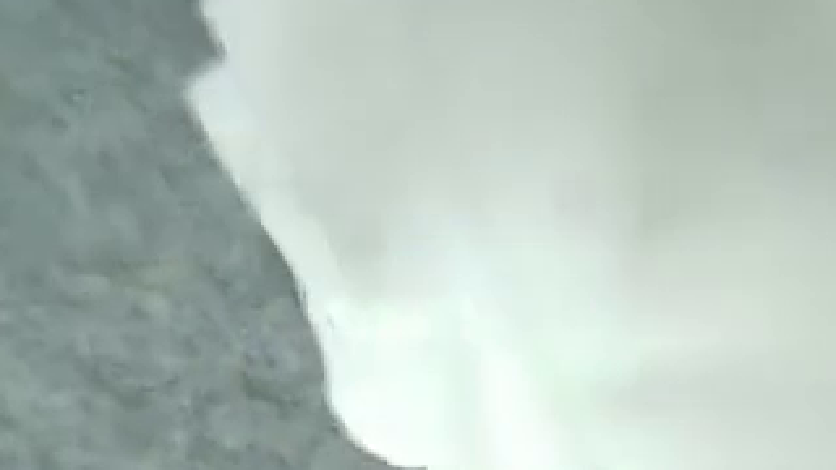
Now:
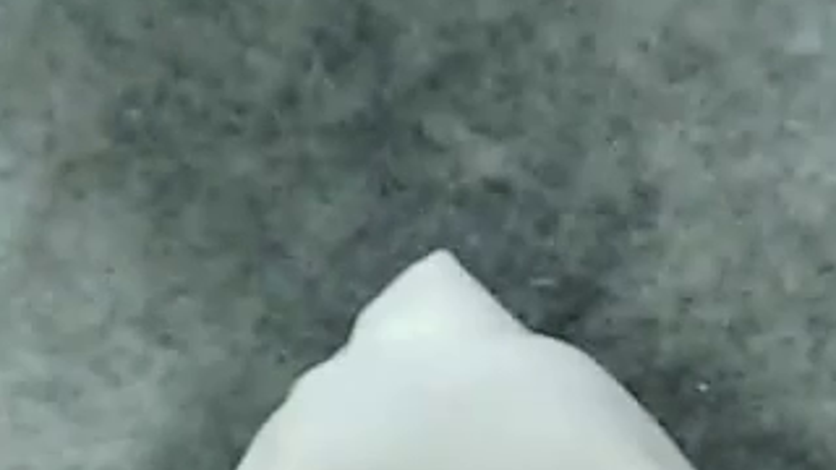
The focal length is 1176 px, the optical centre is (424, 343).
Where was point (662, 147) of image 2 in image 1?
out of view
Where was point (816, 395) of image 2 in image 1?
out of view
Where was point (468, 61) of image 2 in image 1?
out of view
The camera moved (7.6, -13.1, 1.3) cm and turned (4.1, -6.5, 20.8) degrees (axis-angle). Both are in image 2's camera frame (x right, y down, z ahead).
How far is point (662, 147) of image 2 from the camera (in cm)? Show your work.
Same point in image 1: out of view, so can't triangulate
Depth ≈ 13.8 cm
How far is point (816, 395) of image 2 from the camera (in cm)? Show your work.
Same point in image 1: out of view, so can't triangulate
Depth ≈ 14.5 cm
